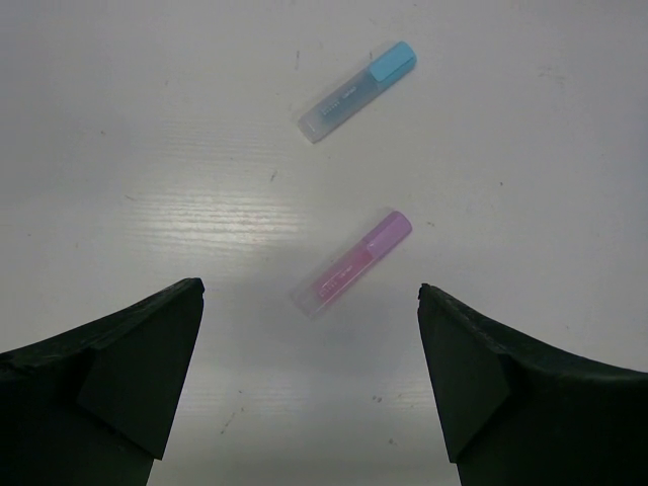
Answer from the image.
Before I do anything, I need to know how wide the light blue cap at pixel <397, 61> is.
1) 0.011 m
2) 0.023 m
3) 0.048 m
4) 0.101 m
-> 2)
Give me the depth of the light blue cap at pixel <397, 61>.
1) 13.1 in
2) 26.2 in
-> 1)
